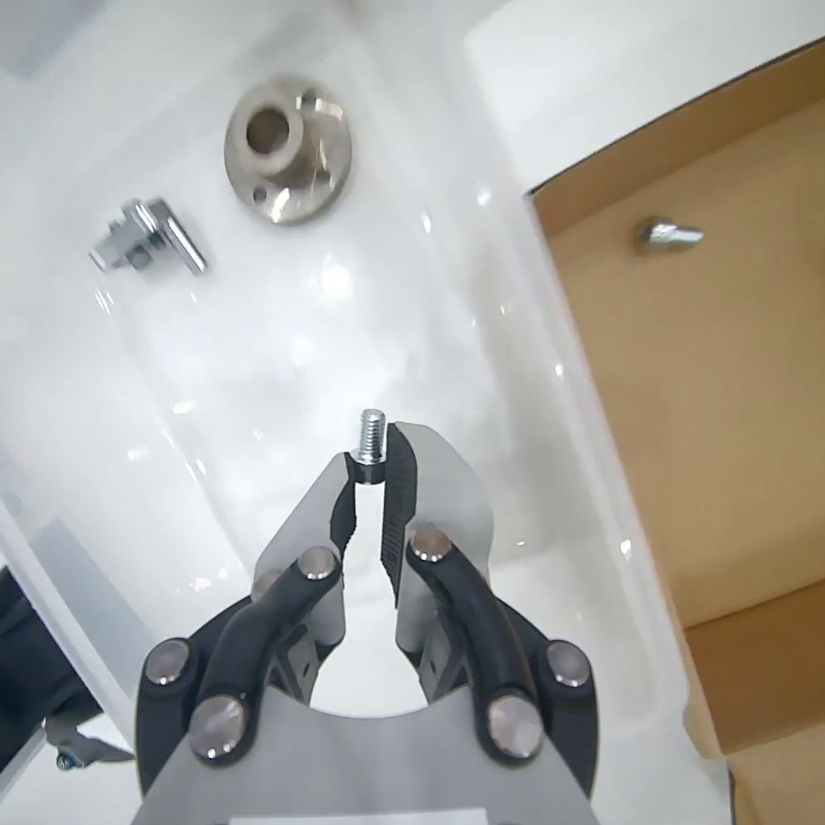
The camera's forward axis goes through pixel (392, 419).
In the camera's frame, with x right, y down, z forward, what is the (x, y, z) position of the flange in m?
[-0.040, -0.113, 0.160]
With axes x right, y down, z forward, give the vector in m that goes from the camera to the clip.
[-0.116, -0.090, 0.185]
